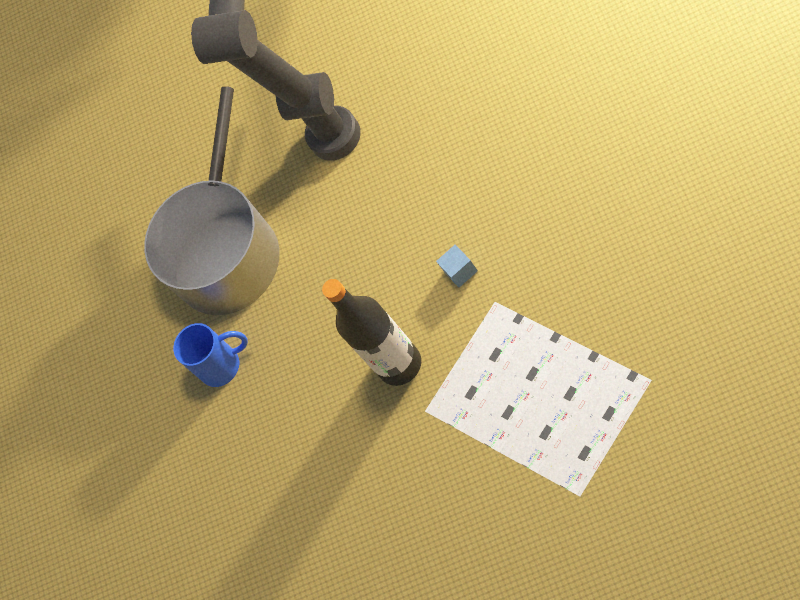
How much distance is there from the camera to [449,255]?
293.3 centimetres

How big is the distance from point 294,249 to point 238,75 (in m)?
0.39

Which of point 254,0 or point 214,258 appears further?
point 254,0

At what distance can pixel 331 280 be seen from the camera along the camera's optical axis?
2.68 metres

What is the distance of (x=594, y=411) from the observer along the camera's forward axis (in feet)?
9.14

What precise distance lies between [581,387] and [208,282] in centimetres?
69.8

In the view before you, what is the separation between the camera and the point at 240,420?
2.99 m

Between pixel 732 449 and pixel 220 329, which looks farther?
pixel 220 329

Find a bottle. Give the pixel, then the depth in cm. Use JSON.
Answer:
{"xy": [373, 335], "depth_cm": 275.5}

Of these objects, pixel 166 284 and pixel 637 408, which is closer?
pixel 637 408

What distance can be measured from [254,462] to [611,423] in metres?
0.59

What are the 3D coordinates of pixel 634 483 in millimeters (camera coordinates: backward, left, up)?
(-2718, -350, -273)

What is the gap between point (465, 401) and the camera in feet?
9.40

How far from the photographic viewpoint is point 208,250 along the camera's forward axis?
123.61 inches

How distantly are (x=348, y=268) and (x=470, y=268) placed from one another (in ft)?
0.73

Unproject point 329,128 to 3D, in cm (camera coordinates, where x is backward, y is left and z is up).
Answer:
(-307.8, 11.9, 28.9)

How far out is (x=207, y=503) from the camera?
2.94 metres

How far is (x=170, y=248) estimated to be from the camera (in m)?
3.13
